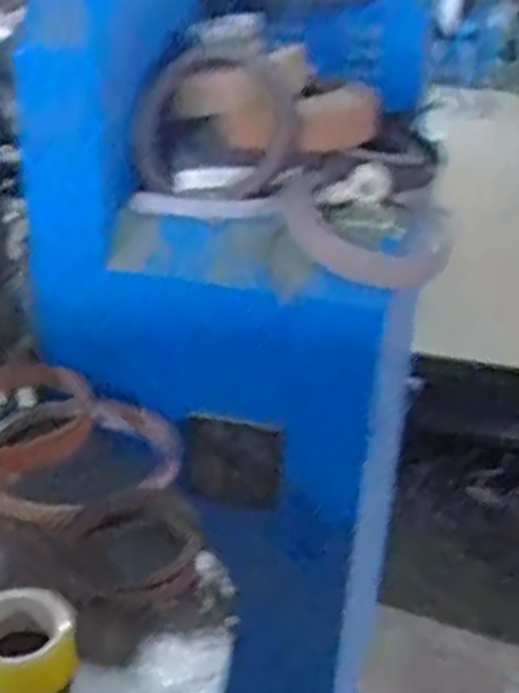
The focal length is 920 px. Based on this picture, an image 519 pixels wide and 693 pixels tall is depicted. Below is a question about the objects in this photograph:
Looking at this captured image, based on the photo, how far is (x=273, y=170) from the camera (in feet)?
3.842

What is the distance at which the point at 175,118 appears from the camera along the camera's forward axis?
121.4 cm

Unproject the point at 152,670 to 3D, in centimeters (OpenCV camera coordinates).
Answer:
(-9.6, 29.3, 80.0)

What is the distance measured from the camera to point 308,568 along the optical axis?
4.854ft

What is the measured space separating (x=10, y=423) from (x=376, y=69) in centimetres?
83.9

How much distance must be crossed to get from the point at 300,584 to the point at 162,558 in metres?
0.553

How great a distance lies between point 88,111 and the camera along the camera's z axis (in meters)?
1.113

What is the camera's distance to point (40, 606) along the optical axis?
0.821 metres

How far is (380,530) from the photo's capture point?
1973 mm

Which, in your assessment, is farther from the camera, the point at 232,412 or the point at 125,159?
the point at 232,412

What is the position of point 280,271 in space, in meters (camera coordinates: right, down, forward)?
(0.024, -0.088, 1.117)

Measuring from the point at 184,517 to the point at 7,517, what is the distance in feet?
0.661

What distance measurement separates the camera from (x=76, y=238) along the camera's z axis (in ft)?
3.968

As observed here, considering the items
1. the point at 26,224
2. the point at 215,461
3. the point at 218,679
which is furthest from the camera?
the point at 215,461

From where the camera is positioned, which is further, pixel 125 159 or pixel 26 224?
pixel 26 224

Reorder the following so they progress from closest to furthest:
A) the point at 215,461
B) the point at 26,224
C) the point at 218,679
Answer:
the point at 218,679
the point at 26,224
the point at 215,461

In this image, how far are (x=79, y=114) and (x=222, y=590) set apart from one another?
588 millimetres

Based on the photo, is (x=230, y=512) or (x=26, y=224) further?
(x=230, y=512)

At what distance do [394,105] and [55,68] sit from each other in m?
0.623

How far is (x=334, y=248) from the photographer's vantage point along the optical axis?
117.5 cm

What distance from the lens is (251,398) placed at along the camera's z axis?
1.321 m

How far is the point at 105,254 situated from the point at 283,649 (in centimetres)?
76.6

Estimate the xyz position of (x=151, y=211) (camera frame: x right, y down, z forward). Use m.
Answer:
(-0.134, -0.164, 1.144)
